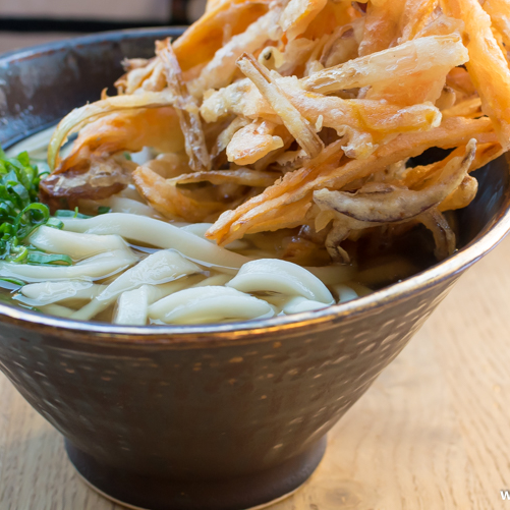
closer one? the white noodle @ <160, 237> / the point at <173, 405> point at <173, 405>
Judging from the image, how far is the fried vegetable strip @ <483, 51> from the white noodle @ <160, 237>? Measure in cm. 10.5
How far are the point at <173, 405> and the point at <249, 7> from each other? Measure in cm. 12.2
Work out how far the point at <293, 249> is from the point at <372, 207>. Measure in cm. 3.2
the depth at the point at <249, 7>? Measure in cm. 33.2
